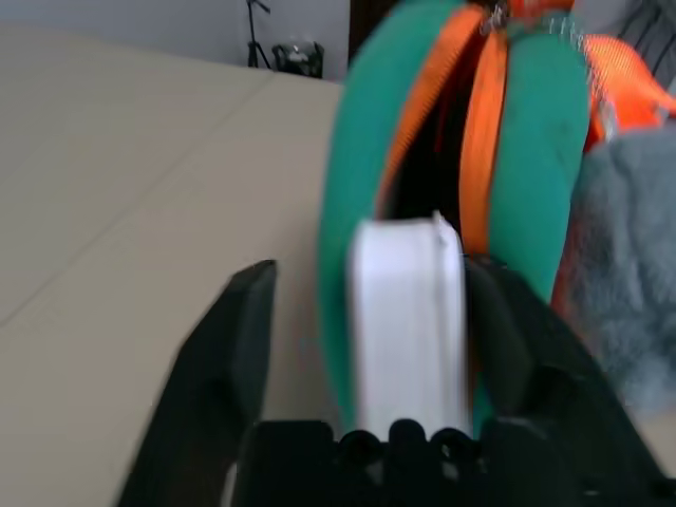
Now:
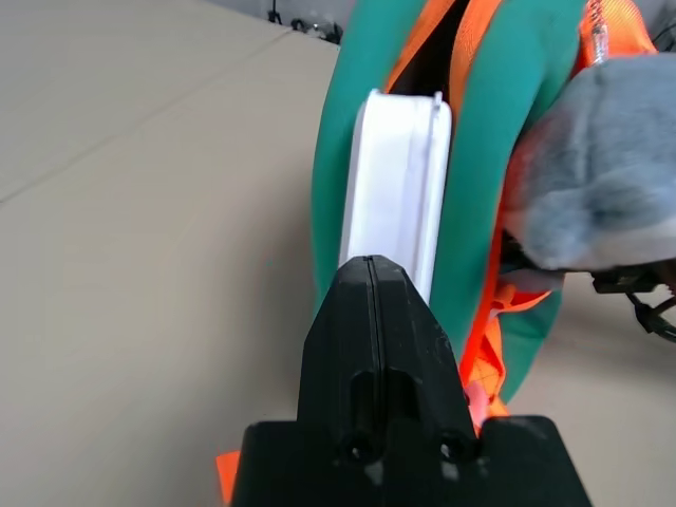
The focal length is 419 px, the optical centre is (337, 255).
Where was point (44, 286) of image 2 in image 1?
[60, 401]
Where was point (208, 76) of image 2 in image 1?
[196, 136]
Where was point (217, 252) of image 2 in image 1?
hidden
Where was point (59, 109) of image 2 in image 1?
[54, 199]
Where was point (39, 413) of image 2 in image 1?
out of view
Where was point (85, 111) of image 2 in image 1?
[79, 197]
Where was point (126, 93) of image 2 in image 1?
[117, 169]
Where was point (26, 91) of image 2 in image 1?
[21, 185]
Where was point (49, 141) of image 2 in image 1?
[47, 236]
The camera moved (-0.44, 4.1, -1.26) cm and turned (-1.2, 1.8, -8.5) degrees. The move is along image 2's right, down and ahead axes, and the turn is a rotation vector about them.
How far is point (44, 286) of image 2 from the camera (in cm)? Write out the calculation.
In image 1: (60, 401)
Lens distortion: small
With the camera's turn undone = (60, 401) rotated by (1.2, -1.8, 8.5) degrees = (24, 350)
Disparity in y = 350 - 286 = 64 px
Pixels from centre = 350 - 255 = 95 px
Depth = (focal length * move down - pixels from centre * move ahead) / disparity = (419 * 4.1 - 95 * (-1.26)) / 64 = (1717.9 - (-119.7)) / 64 = 1837.6 / 64 = 28.7 cm
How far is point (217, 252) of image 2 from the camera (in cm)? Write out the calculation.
In image 1: hidden, so can't triangulate
Depth ≈ 33.2 cm
